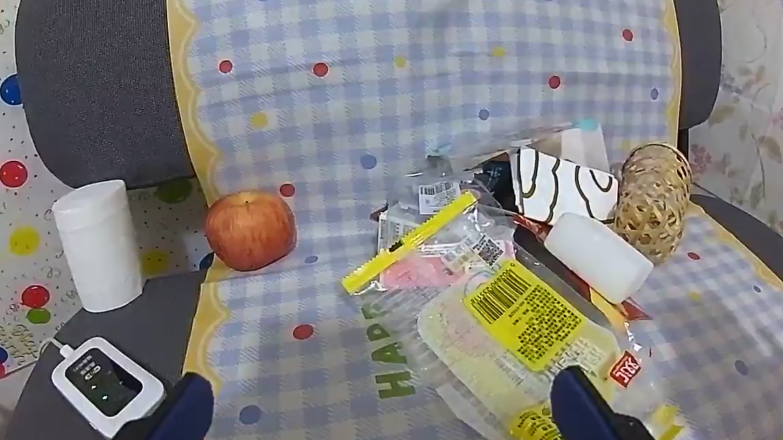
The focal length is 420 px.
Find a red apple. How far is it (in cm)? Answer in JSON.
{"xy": [250, 229], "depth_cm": 34.7}
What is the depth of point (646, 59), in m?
0.394
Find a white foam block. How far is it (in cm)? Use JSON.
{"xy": [599, 253], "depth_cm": 25.7}
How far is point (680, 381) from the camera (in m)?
0.232
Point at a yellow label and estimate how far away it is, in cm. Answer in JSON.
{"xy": [527, 333], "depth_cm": 24.3}
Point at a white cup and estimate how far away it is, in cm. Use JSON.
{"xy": [98, 253], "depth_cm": 30.6}
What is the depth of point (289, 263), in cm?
38.0
